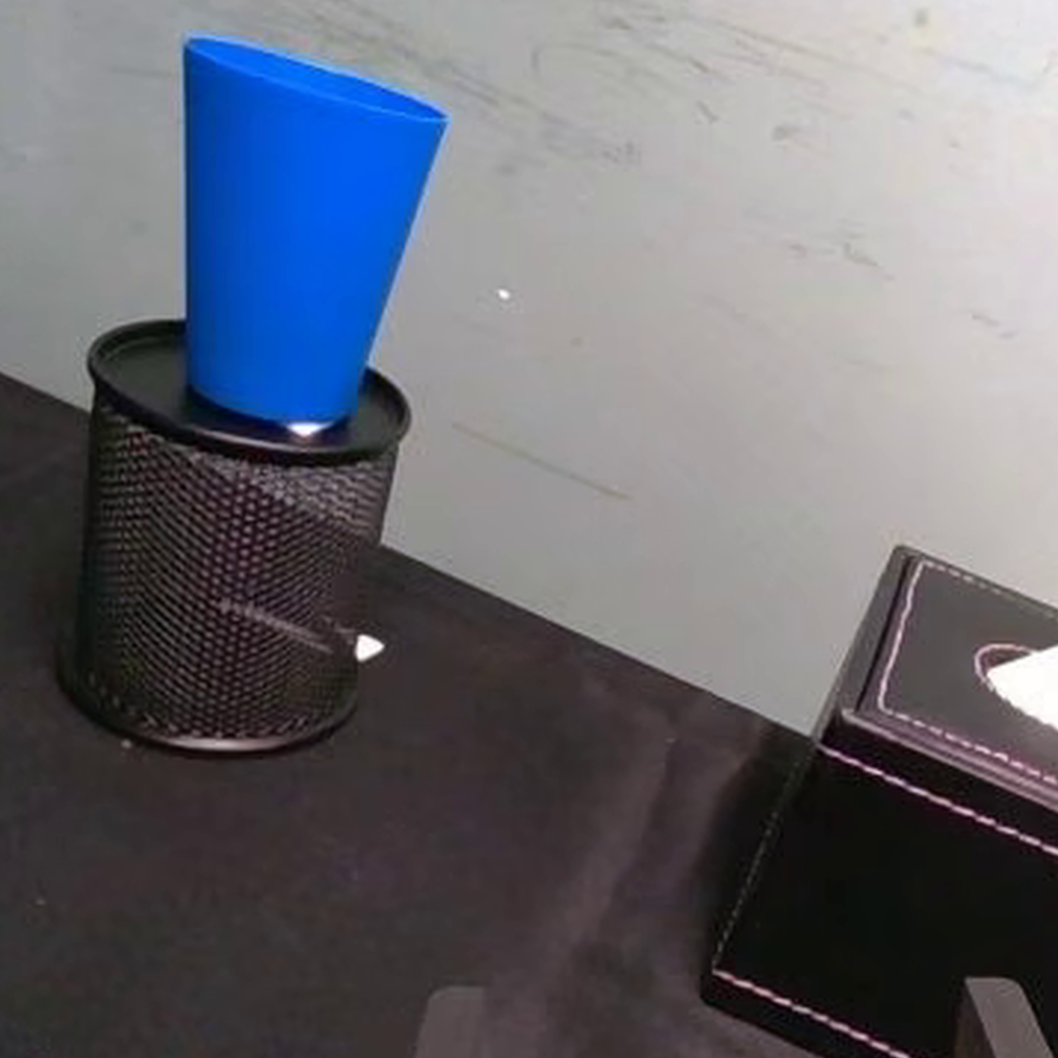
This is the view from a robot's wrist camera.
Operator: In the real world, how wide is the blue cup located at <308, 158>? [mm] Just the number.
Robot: 51
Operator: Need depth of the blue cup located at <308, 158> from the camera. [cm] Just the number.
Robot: 26.3
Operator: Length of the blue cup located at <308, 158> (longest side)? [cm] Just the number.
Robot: 9.3
